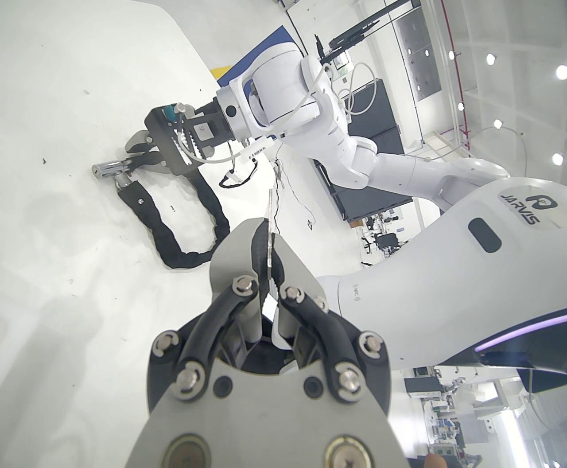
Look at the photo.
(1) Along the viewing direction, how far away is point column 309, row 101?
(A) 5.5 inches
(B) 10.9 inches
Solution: (B) 10.9 inches
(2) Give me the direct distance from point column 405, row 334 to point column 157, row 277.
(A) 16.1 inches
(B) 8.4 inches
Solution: (A) 16.1 inches
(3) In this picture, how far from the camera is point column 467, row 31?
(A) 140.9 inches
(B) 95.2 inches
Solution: (A) 140.9 inches
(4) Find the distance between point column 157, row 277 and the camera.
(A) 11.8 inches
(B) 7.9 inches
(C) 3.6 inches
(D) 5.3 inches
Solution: (A) 11.8 inches
